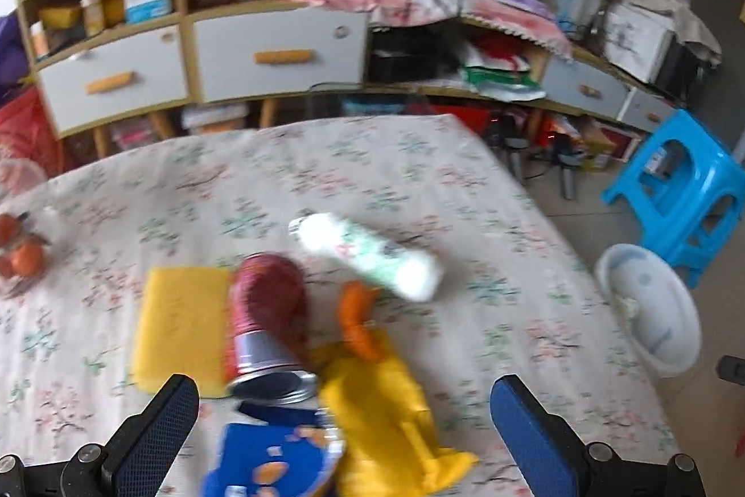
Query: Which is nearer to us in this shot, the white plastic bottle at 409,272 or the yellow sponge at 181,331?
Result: The yellow sponge.
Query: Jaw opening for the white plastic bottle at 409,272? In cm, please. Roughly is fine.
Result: 3 centimeters.
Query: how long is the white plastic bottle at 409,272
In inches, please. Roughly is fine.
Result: 4 inches.
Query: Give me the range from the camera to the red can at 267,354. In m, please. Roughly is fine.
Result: 0.17 meters.
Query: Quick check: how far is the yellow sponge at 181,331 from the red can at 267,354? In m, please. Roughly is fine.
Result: 0.06 meters.
